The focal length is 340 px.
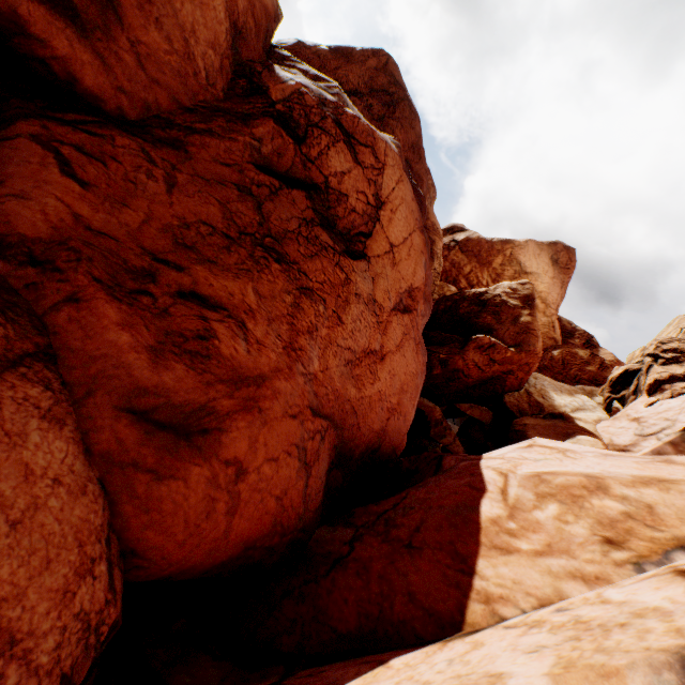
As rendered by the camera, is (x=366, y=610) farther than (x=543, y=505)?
No

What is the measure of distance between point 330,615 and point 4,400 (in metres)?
6.44

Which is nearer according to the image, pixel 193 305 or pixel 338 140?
pixel 193 305

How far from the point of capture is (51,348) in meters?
4.84

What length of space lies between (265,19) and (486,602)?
18867 millimetres

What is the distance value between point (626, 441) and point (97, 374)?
29.7 m

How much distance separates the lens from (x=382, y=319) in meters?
12.0

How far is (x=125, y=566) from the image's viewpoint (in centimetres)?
498

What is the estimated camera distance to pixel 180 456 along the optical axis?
5.27 m

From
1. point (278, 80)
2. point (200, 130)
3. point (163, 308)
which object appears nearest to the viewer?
point (163, 308)

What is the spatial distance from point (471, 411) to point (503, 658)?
31941 millimetres

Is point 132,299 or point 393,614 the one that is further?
point 393,614

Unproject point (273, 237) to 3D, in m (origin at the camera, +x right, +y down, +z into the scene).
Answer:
(-1.80, -2.75, 8.94)

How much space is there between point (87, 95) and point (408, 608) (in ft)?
41.5

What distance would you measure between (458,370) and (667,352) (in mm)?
16572

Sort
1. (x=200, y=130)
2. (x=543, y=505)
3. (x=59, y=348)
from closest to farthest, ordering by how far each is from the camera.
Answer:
(x=59, y=348)
(x=543, y=505)
(x=200, y=130)

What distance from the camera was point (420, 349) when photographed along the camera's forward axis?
1562 cm

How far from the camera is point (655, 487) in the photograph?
6738mm

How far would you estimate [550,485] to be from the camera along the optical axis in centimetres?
744

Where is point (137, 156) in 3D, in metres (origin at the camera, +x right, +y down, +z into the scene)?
(-4.64, -4.20, 7.75)

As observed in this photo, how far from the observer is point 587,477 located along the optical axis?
738 cm

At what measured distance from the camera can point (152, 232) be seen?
6910 mm

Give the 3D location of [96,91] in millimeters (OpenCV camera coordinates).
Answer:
(-5642, -5765, 7867)
